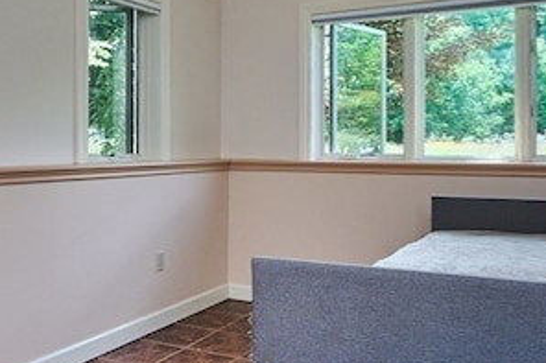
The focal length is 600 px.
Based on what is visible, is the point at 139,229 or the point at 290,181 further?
the point at 290,181

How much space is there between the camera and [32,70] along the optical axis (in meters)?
2.80

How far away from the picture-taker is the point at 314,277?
1616mm

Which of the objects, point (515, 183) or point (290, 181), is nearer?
point (515, 183)

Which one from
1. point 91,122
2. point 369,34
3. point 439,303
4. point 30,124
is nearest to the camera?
point 439,303

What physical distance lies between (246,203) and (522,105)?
1.93m

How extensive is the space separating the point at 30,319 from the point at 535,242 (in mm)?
2456

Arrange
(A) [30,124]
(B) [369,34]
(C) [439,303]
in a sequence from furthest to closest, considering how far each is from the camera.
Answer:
(B) [369,34] → (A) [30,124] → (C) [439,303]

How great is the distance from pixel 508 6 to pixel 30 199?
2.87 meters

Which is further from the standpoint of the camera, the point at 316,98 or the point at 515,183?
the point at 316,98

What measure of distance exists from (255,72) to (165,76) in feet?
2.51

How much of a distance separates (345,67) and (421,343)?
288cm

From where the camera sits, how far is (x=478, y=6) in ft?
11.8

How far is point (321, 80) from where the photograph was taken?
416 centimetres

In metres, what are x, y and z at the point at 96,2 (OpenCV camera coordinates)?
(-1.01, -1.03, 3.32)

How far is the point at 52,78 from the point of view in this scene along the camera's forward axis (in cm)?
291

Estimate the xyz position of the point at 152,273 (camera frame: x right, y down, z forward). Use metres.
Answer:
(-0.73, 0.55, 3.63)

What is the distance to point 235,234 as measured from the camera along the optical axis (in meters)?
4.39

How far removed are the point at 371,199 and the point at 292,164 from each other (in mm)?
595

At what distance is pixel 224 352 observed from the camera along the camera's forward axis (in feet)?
10.8

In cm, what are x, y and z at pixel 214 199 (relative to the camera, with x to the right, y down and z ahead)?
(-41, 12, 422)

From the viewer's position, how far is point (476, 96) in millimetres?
3700

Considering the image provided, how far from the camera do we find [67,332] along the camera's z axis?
302 cm
